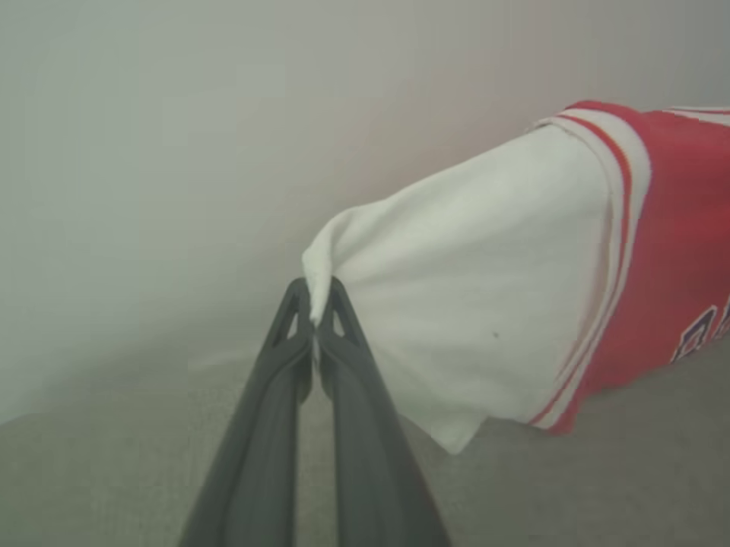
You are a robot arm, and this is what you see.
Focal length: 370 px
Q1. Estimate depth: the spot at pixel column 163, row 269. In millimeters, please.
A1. It's 329mm away.

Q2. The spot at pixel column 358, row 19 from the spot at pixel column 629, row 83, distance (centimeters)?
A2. Just about 26.3cm.

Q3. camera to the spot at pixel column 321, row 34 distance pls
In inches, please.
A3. That's 11.0in.

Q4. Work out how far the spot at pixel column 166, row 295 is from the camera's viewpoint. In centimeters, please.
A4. I'd say 34.4cm.

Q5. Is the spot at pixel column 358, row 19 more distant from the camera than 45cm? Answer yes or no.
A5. no

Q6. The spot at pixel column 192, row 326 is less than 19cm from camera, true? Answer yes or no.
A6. no

